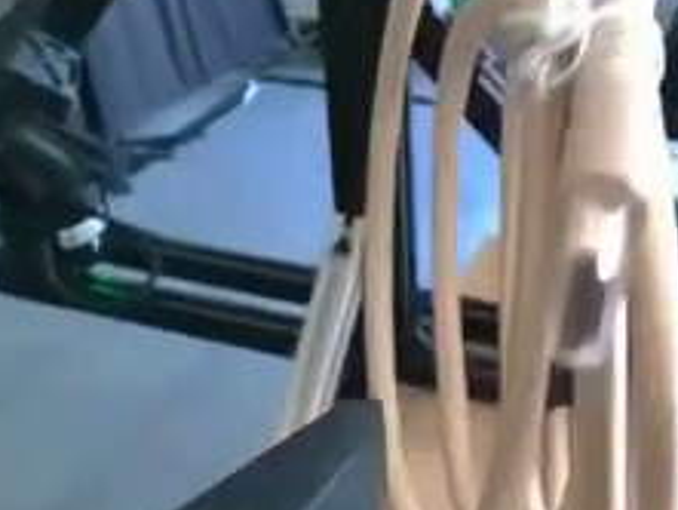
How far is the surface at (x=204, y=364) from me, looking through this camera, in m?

1.970 metres

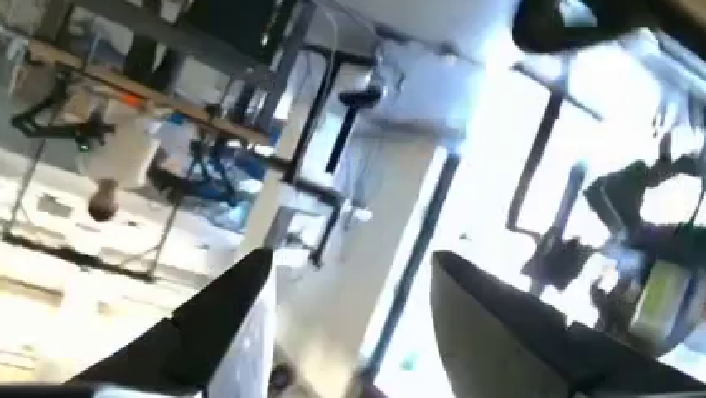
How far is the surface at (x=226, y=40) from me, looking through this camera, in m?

2.444 metres

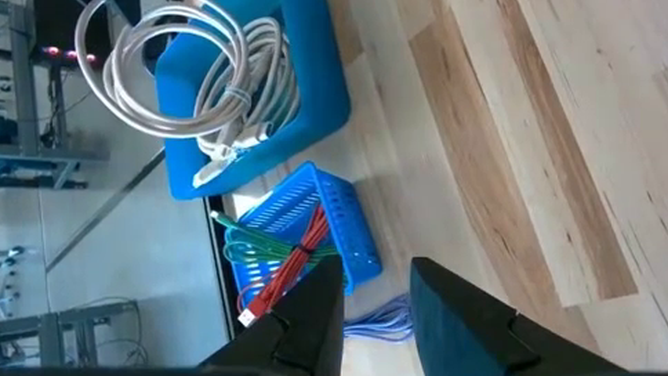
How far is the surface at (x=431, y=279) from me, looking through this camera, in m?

0.089 metres

